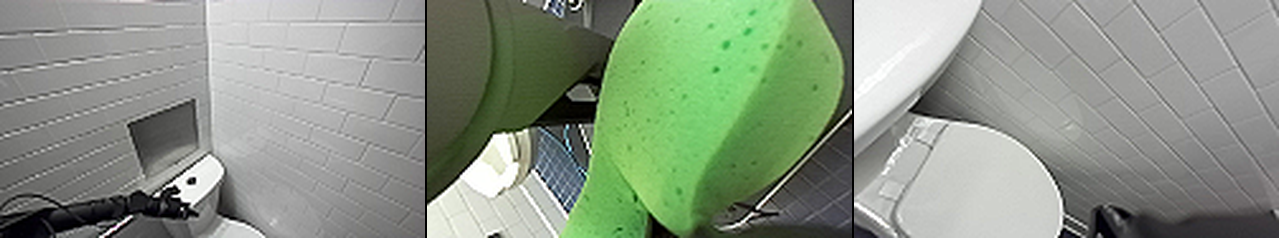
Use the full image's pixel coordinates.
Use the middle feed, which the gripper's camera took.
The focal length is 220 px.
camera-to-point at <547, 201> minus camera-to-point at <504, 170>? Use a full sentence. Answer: The range offset of the point at <547, 201> beyond the point at <504, 170> is 422mm.
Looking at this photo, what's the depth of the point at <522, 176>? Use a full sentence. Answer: Measured from the camera, the point at <522, 176> is 606mm away.
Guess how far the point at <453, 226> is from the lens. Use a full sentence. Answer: Seen from the camera, the point at <453, 226> lies at a depth of 841mm.
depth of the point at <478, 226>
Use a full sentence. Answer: The distance from the camera to the point at <478, 226> is 877mm.
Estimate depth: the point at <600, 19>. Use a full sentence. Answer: The depth of the point at <600, 19> is 538mm.
